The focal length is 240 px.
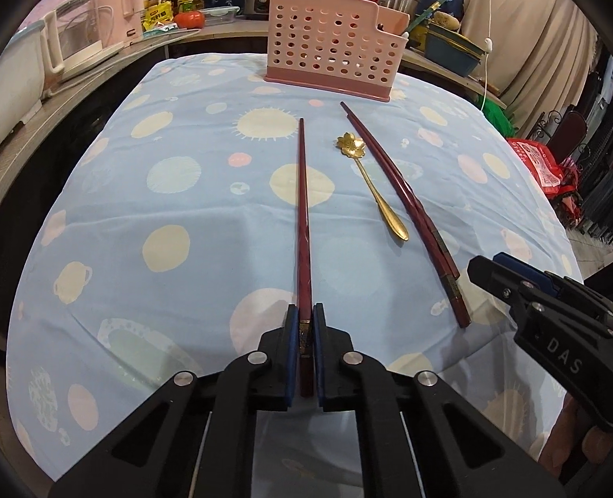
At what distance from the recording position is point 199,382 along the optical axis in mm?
67

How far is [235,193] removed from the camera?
167 mm

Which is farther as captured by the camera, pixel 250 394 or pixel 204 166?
pixel 204 166

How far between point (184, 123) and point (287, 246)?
19.1 centimetres

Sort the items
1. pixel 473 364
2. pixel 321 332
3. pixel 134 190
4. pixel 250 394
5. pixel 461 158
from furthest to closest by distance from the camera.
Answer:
pixel 461 158, pixel 134 190, pixel 473 364, pixel 321 332, pixel 250 394

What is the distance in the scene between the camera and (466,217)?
0.609 ft

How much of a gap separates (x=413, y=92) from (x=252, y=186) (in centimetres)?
37.1

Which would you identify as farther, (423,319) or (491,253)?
(491,253)

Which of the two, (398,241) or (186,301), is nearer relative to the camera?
(186,301)

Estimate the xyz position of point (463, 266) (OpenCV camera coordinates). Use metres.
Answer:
(0.120, 0.013, 0.157)

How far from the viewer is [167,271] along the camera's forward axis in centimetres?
13.0

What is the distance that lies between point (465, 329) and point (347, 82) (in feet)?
1.06

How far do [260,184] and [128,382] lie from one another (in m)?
0.16

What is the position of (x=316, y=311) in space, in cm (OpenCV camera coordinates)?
(0.5, 3.0, 11.5)

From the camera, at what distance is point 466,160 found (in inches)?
9.51

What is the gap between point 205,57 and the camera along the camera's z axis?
344mm

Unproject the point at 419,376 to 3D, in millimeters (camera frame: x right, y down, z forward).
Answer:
(37, 42, 66)

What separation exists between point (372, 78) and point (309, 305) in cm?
31.6

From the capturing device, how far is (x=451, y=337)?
12.8cm

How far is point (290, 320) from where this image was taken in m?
0.11

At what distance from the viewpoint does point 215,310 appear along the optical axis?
0.404ft

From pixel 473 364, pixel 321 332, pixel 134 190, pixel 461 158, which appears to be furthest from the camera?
pixel 461 158

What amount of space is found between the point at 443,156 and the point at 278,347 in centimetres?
26.5
